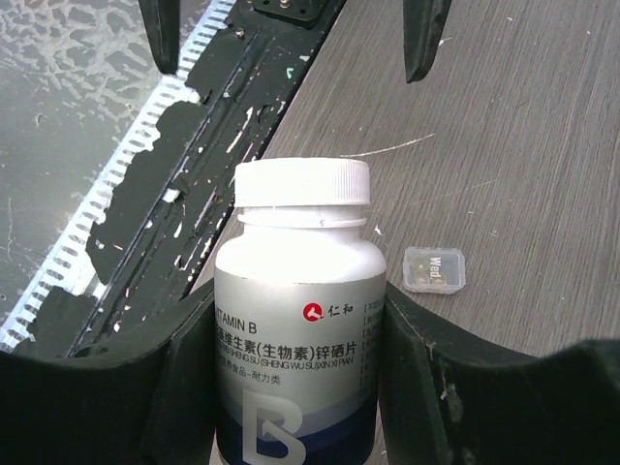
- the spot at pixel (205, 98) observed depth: 13.7 inches
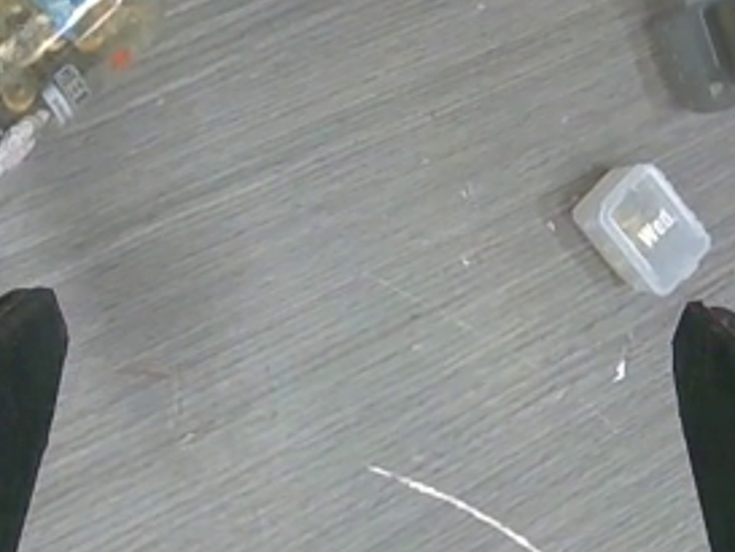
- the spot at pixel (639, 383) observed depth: 14.8 inches
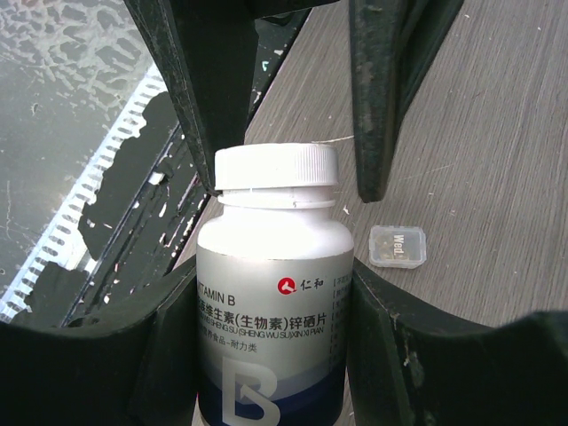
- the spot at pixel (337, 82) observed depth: 13.2 inches
